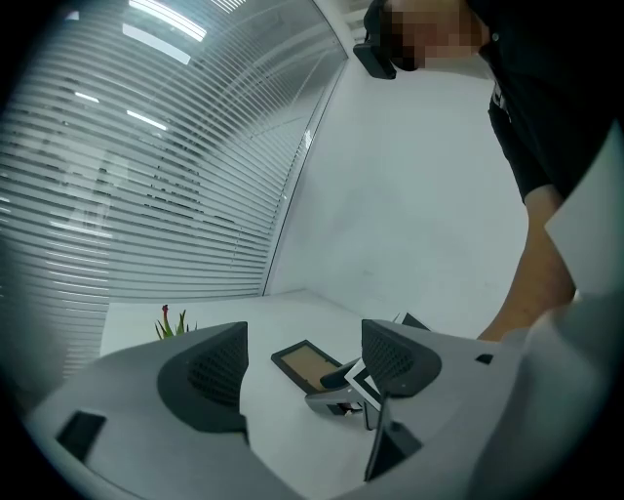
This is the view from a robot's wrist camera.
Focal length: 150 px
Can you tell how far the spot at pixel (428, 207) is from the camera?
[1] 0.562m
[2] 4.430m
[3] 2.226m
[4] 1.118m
[1] 0.562m
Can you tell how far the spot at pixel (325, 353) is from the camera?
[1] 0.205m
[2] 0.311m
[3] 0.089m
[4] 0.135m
[2] 0.311m
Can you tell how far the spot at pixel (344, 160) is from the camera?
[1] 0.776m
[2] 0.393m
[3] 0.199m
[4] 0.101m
[1] 0.776m
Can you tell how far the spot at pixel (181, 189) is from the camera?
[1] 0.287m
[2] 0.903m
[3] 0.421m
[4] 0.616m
[1] 0.287m
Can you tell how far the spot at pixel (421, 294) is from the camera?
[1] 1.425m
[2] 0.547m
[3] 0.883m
[2] 0.547m
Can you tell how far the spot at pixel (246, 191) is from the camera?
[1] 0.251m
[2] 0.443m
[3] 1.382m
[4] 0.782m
[2] 0.443m
